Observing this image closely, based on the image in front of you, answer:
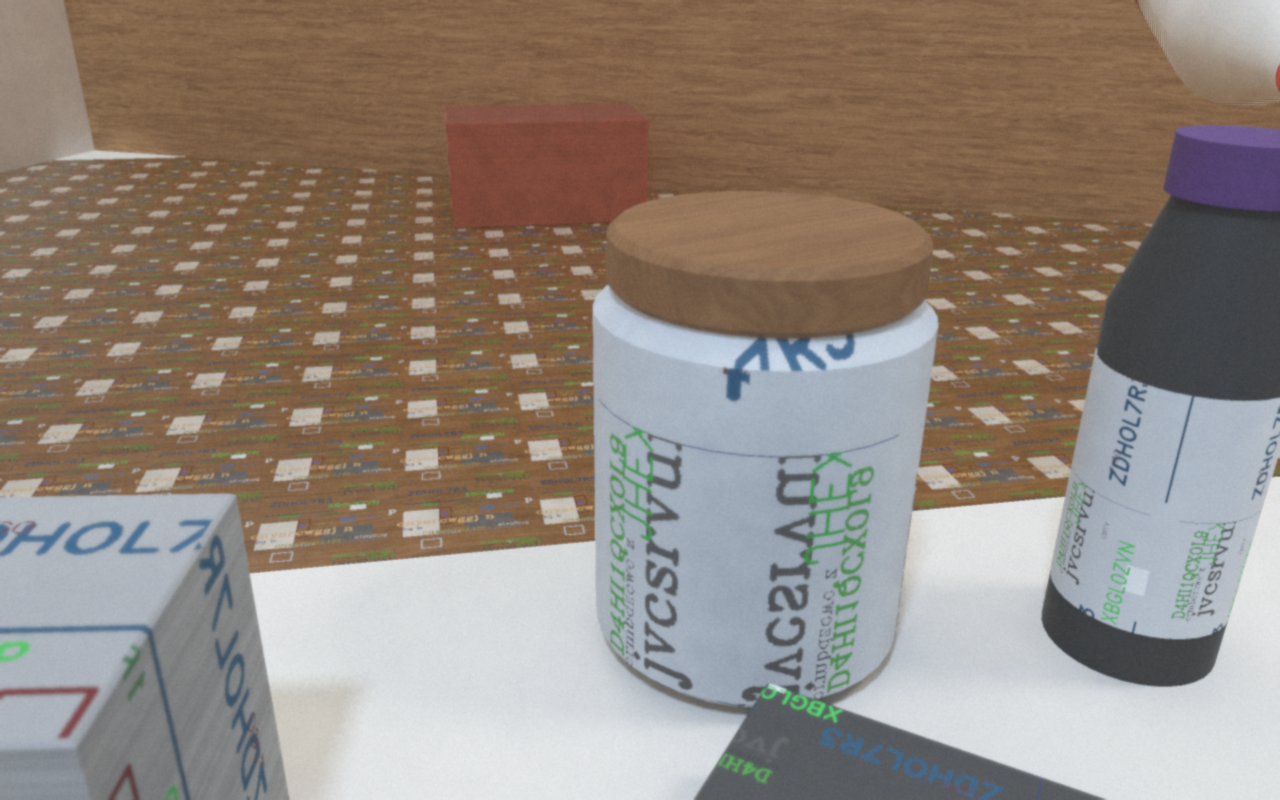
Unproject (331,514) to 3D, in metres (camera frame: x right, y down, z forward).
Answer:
(-0.483, 0.179, 1.579)

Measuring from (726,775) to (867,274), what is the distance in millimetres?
102

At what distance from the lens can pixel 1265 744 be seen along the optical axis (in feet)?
0.780

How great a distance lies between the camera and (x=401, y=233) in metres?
3.127

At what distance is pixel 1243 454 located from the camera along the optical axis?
22.9 cm

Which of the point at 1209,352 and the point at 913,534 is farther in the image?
the point at 913,534

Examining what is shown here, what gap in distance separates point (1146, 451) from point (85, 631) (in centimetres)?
21.9

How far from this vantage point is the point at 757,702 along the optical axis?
21.0 centimetres

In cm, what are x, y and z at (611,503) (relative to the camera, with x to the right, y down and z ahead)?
(-0.7, 2.5, 24.2)

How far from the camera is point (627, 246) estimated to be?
21.9 centimetres

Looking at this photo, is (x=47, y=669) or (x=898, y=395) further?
(x=898, y=395)

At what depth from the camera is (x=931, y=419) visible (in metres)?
1.921

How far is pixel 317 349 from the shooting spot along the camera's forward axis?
2223 millimetres

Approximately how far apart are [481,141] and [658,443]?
3.014 meters

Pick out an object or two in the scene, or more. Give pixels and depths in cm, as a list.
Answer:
- bottle (1177,423): 22.9 cm

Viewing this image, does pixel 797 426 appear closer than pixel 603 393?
Yes

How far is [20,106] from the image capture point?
3.949 meters

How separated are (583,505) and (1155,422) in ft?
4.609
